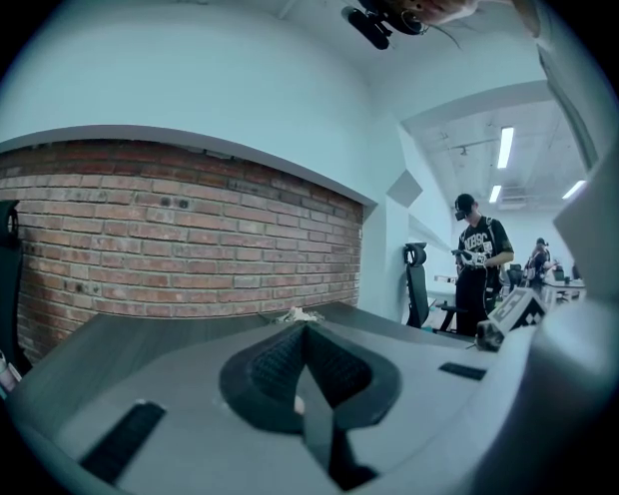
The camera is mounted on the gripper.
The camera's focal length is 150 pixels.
Query: Find the distance between the surface at (231, 178) and the camera. A rough figure will do.
Result: ~56 cm.
Query: Does the gap between the lens and the surface at (406, 185) exceed 50 cm? Answer yes or no.
Result: Yes.
Query: From where this photo was taken, how far away is the surface at (338, 222)? A rough figure will do.
Result: ~92 cm.
Query: Can you tell how far the surface at (181, 282) is from the camera? A rough figure will do.
Result: ~45 cm.
Query: Which is nearer in depth, the surface at (183, 218) or the surface at (403, 281)?
Result: The surface at (183, 218).
Query: Estimate the distance that separates the surface at (403, 281) and the surface at (406, 185). A rough figure will do.
Result: ~72 cm.
